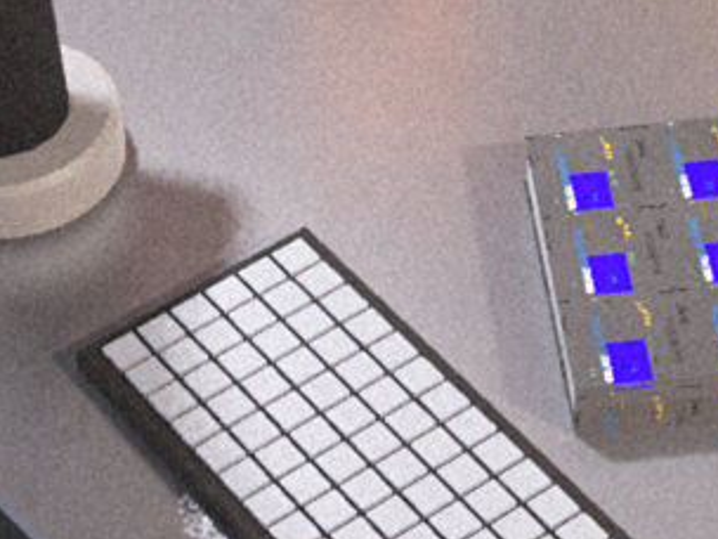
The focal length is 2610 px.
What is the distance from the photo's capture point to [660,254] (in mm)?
1196

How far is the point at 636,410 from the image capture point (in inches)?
45.46

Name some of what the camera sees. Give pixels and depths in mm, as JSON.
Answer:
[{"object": "keyboard", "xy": [402, 514], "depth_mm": 1115}]

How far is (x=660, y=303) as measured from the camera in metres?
1.175

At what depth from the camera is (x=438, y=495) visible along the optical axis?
112.1 cm

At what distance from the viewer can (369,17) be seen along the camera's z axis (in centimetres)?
136.5

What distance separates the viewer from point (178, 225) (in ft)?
4.154

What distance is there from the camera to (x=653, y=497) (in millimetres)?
1137
